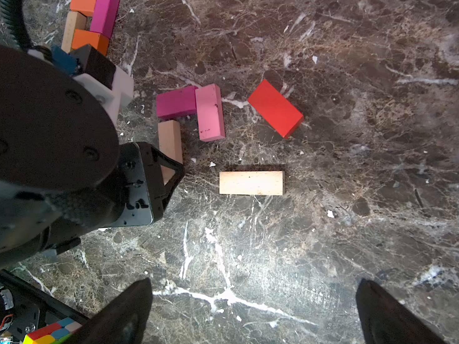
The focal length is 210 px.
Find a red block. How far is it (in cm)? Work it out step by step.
Pixel: (274, 107)
Endpoints: (255, 90), (295, 128)
Span in pixels = sqrt((295 - 255)^2 + (128 - 90)^2) = 55 px
Real span: about 6.2 cm
Distance from the camera = focal length * real span / span in pixels = 210 * 6.2 / 55 = 23.7 cm
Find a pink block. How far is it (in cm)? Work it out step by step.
Pixel: (210, 115)
Endpoints: (206, 86), (212, 140)
Span in pixels = sqrt((212 - 206)^2 + (140 - 86)^2) = 54 px
Real span: about 6.3 cm
Distance from the camera = focal length * real span / span in pixels = 210 * 6.3 / 54 = 24.5 cm
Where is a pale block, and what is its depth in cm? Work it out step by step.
Pixel: (249, 183)
Endpoints: (219, 183), (283, 183)
Span in pixels = 283 - 219 = 64 px
Real span: about 7.5 cm
Distance from the camera = focal length * real span / span in pixels = 210 * 7.5 / 64 = 24.6 cm
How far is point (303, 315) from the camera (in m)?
0.227
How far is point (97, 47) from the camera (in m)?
0.321
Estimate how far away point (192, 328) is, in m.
0.270
